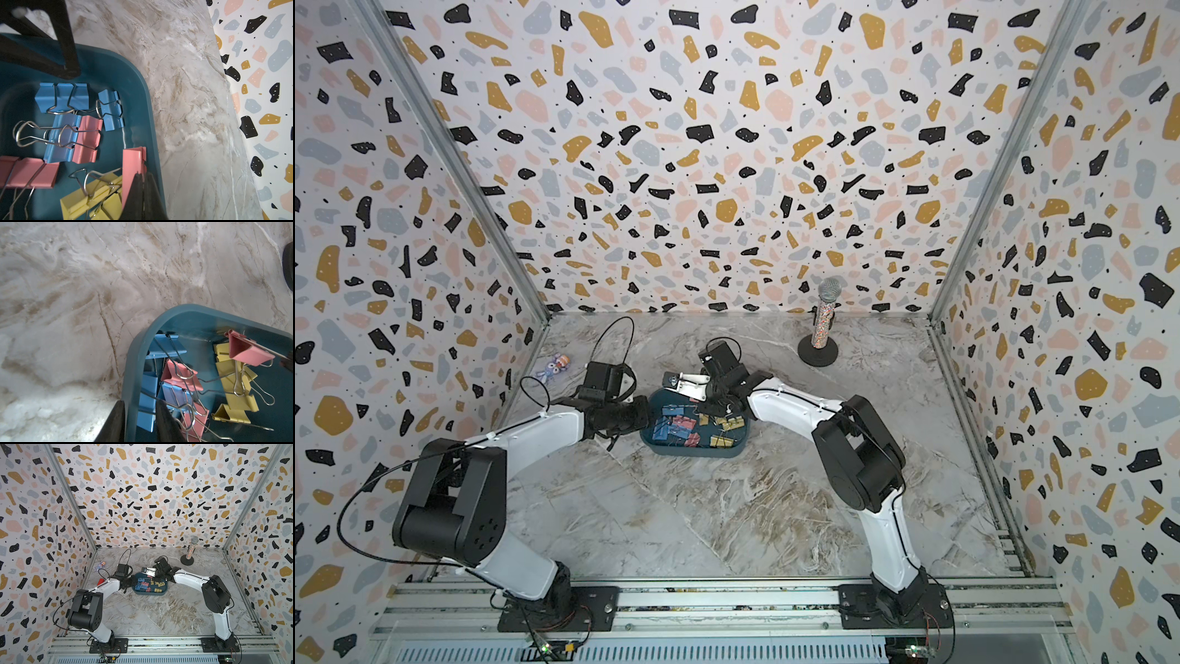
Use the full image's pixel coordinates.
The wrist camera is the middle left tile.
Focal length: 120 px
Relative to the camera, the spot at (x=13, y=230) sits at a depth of 10 cm.
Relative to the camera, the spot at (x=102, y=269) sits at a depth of 13 cm.
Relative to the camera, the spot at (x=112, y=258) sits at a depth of 14 cm.
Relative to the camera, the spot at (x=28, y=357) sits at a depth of 10 cm.
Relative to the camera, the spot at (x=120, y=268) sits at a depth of 14 cm.
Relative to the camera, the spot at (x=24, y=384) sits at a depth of 10 cm.
